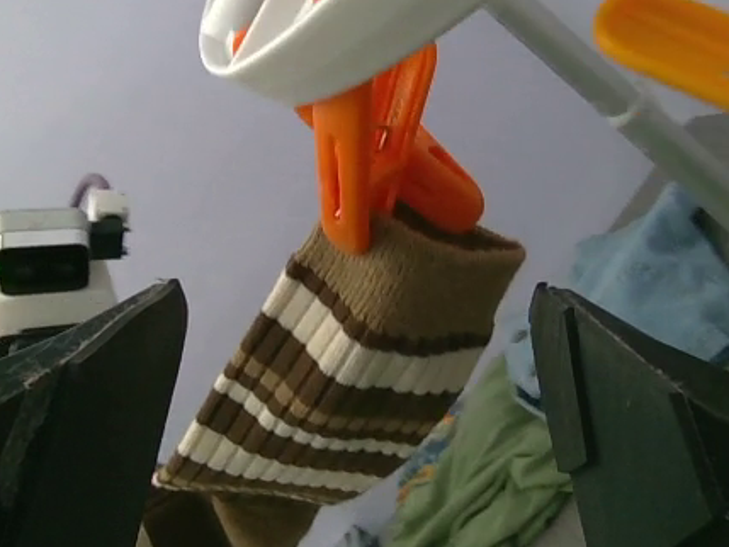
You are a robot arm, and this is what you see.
### Which is nearest the camera out of the spot at (x=576, y=174) and the spot at (x=546, y=337)?
spot at (x=546, y=337)

### Is it the spot at (x=22, y=90) or the spot at (x=362, y=245) that's farther from the camera?
spot at (x=22, y=90)

### Can you tell if the spot at (x=169, y=524) is more than 48 centimetres away from the camera? True or false?
false

### Tell me the distance from the camera to the spot at (x=498, y=442). Report lengths in cm. Digits only.
69.0

### What's the depth to the spot at (x=201, y=352)? Report lengths in cm. Digits only.
91.8

